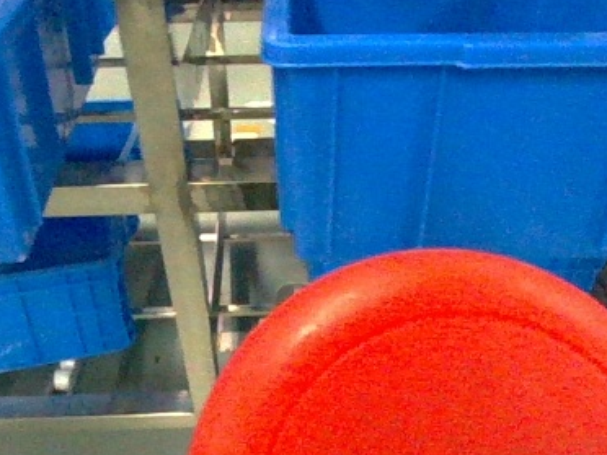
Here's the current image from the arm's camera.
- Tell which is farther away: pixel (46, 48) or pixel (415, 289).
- Pixel (46, 48).
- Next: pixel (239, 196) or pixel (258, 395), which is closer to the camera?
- Pixel (258, 395).
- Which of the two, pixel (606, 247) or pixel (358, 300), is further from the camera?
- Pixel (606, 247).
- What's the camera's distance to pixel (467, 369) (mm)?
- 77 mm.
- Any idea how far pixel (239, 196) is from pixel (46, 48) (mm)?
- 210 mm.
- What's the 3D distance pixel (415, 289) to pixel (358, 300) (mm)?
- 7 mm.
